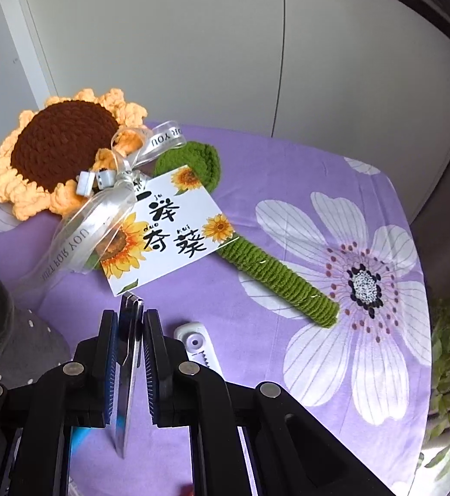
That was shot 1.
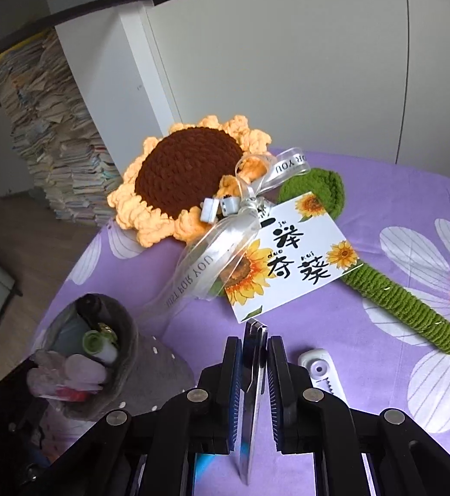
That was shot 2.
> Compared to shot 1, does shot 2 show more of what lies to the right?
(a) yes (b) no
(b) no
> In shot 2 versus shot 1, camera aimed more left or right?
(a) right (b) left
(b) left
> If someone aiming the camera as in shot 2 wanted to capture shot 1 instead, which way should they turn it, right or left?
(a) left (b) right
(b) right
